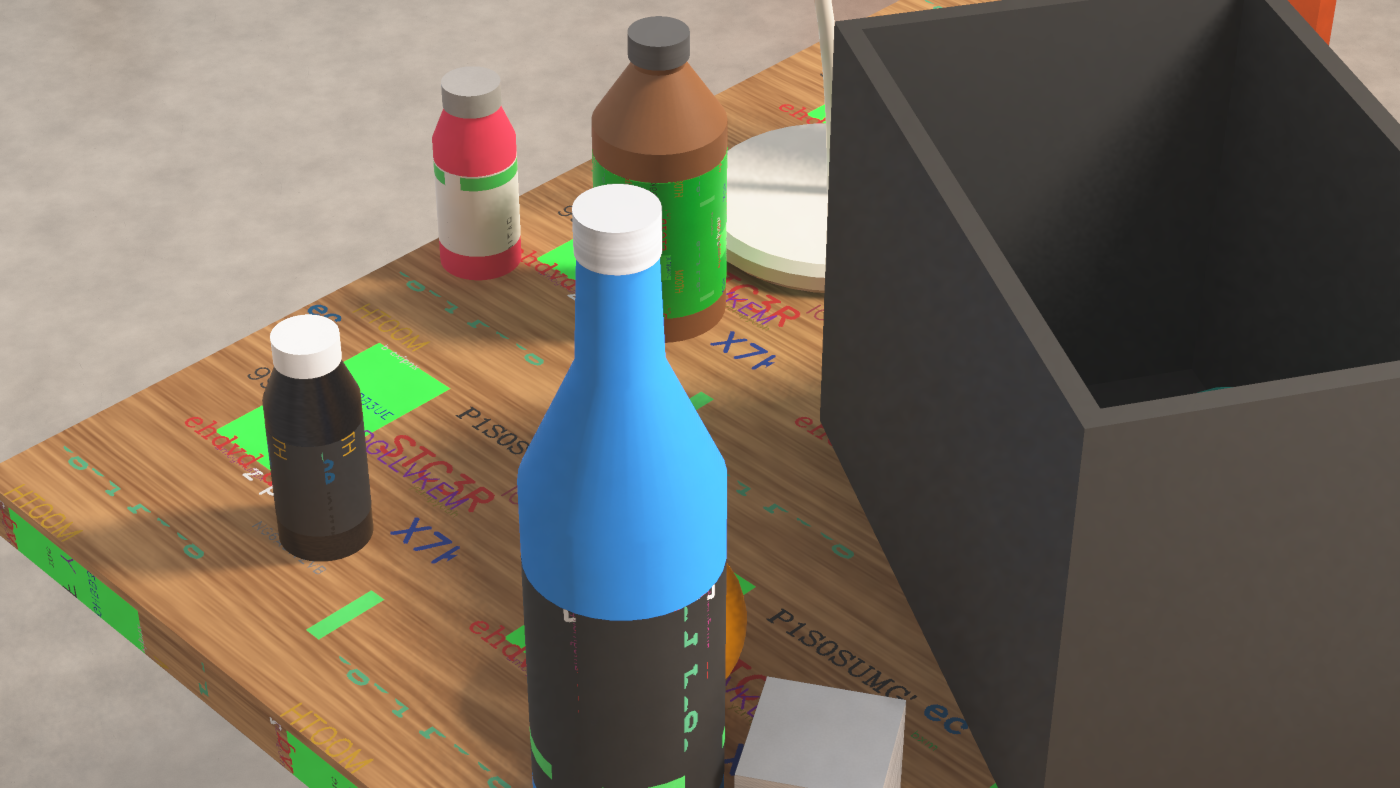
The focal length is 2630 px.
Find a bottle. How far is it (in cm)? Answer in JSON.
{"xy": [316, 443], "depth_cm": 115.6}
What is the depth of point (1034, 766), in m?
1.031
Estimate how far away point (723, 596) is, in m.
0.972
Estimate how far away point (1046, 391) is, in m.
0.950
